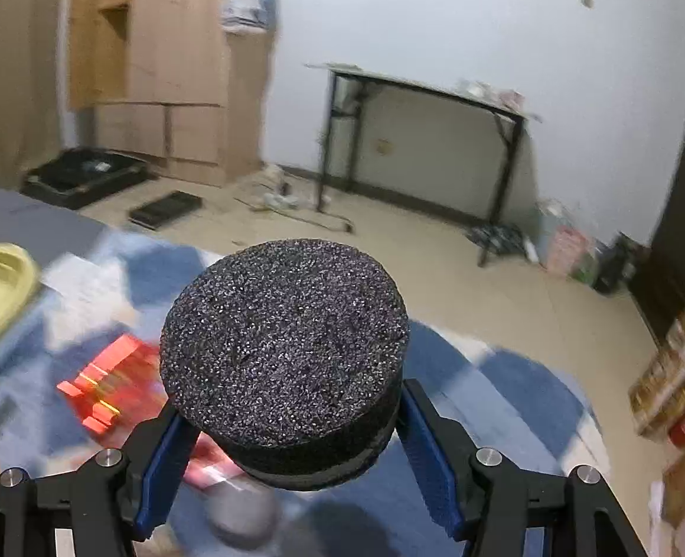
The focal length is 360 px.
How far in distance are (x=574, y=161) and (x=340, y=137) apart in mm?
1356

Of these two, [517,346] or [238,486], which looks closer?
[238,486]

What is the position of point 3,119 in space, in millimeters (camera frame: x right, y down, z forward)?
(-1892, -979, 1320)

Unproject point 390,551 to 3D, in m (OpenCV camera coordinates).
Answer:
(0.039, 0.181, 0.200)

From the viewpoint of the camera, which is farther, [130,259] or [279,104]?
[279,104]

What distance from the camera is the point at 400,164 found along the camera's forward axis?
2.074m

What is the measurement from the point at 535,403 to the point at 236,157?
6.780ft

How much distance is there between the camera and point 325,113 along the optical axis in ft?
6.732

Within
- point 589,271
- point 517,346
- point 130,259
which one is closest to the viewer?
point 130,259

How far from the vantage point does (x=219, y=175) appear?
197.4 cm

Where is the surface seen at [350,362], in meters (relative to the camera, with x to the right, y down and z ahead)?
(0.002, 0.020, 0.086)

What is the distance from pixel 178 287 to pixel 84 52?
236.7cm

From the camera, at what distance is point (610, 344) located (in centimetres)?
135.6

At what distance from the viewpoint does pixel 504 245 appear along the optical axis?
73.04 inches

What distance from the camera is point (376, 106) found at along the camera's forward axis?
193.9 cm

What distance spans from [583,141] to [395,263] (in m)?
1.278

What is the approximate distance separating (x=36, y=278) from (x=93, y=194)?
156.0 centimetres

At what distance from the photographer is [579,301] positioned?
161.3 cm

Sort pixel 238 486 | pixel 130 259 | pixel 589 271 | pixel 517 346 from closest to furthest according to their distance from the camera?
1. pixel 238 486
2. pixel 130 259
3. pixel 517 346
4. pixel 589 271

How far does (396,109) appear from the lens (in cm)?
191.0

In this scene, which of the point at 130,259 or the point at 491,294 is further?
the point at 491,294

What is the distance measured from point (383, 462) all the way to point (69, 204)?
1.917m

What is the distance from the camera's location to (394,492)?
238 millimetres
